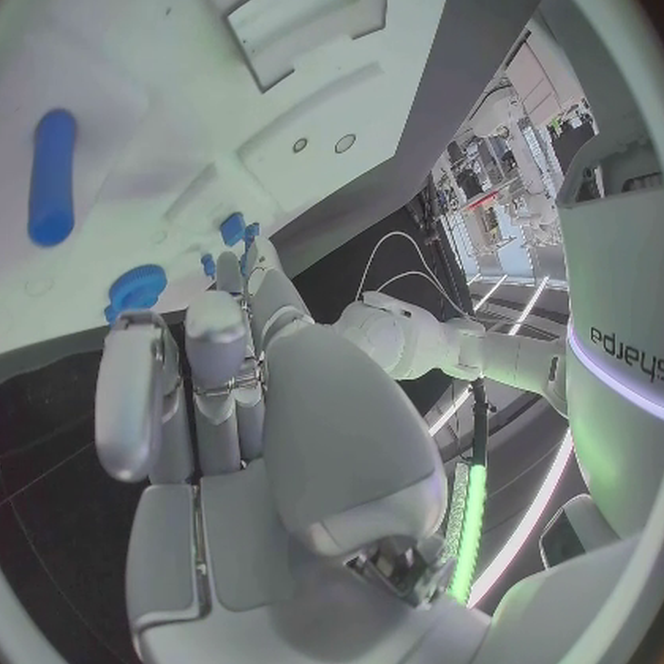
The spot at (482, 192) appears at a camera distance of 2.299 meters.
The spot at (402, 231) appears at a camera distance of 0.688 meters.
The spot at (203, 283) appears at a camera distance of 0.272 meters.
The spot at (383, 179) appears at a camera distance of 0.325 meters.
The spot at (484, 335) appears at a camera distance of 0.416 meters.
